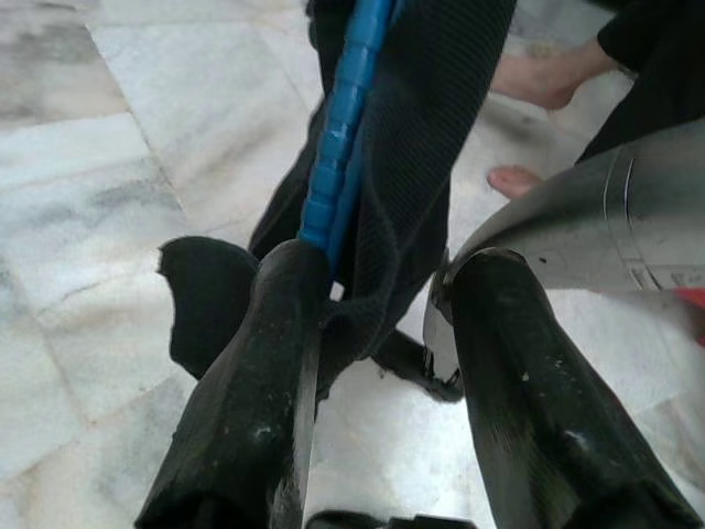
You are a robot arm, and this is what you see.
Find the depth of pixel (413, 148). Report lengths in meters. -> 0.095 meters.
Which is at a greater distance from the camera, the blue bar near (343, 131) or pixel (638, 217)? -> Pixel (638, 217).
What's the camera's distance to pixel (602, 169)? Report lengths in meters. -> 0.292 meters.
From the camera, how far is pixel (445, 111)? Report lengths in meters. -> 0.091 meters.
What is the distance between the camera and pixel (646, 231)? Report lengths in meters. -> 0.263 meters.
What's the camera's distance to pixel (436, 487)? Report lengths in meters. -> 0.680 meters.
